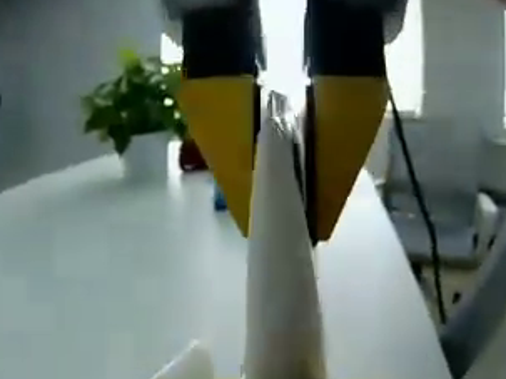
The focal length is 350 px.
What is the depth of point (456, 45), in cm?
175.8
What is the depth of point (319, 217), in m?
0.09
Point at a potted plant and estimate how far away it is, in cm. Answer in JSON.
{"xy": [131, 111], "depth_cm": 80.4}
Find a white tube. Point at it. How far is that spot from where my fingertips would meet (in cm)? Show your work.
Where the fingertips would meet: pixel (269, 369), depth ≈ 12.4 cm
White tube: pixel (283, 349), depth ≈ 9.3 cm
Ahead = object depth - fingertip depth = 9.3 - 12.4 = -3.1 cm
Right of the fingertips ≈ 0.4 cm
Down from the fingertips ≈ -1.9 cm
Straight-line distance = √(ahead² + right² + down²) = √((-3.1)² + 0.4² + (-1.9)²) = 3.7 cm
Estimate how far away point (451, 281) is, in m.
1.35
